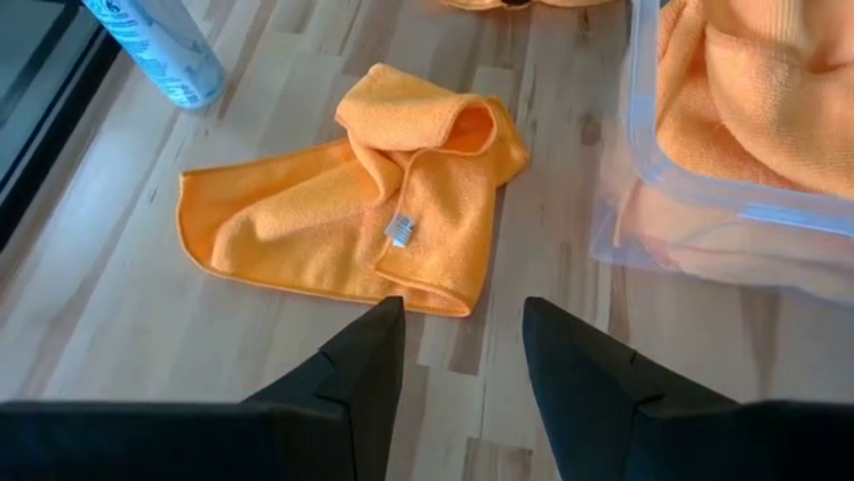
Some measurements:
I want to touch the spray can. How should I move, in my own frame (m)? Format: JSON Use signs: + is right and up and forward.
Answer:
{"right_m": -0.222, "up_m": 0.099, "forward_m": 0.264}
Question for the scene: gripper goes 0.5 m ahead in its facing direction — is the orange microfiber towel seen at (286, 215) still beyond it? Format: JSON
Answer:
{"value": false}
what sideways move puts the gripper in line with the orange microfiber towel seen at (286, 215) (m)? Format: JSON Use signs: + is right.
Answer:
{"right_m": -0.123}
